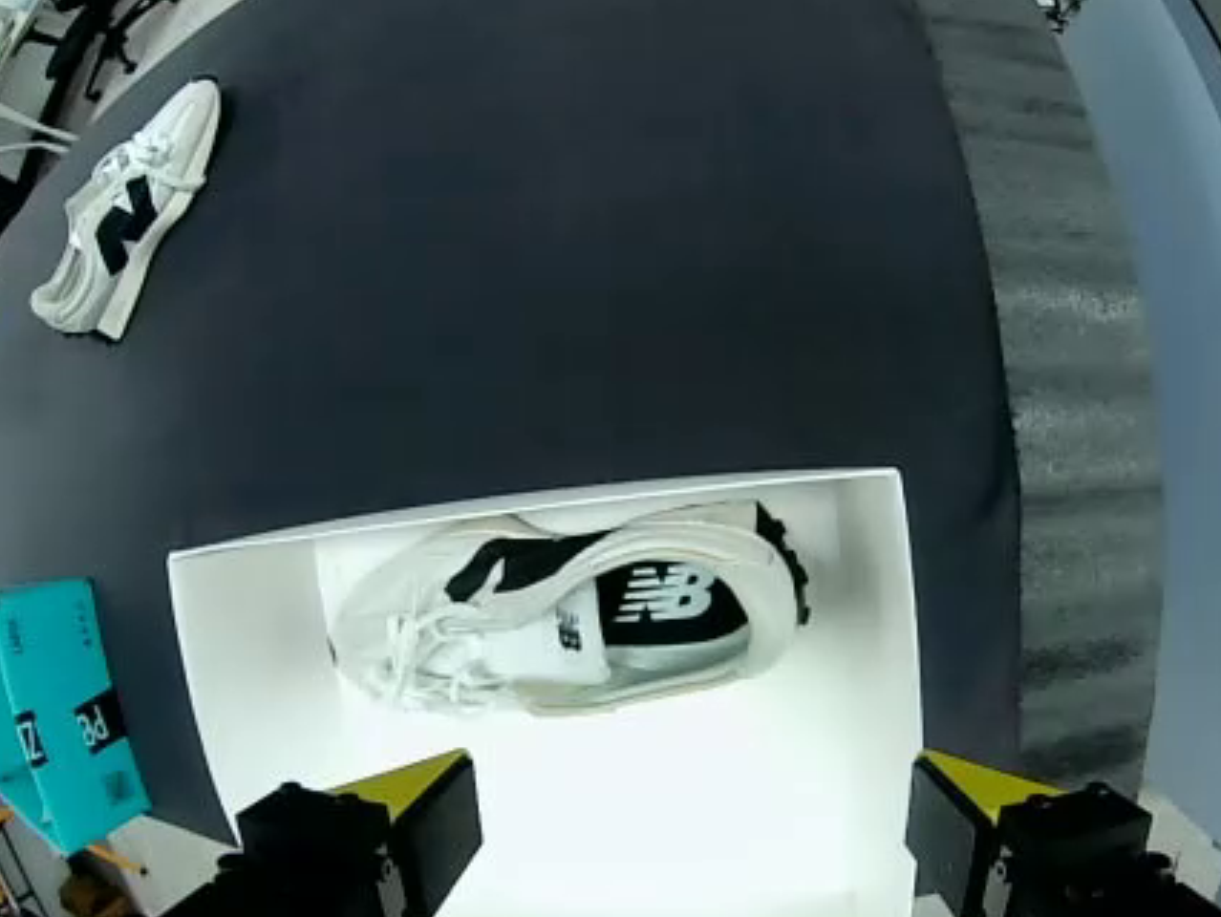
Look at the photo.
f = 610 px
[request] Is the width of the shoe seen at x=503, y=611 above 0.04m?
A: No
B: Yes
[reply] B
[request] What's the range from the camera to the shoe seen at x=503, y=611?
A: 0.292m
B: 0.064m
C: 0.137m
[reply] A
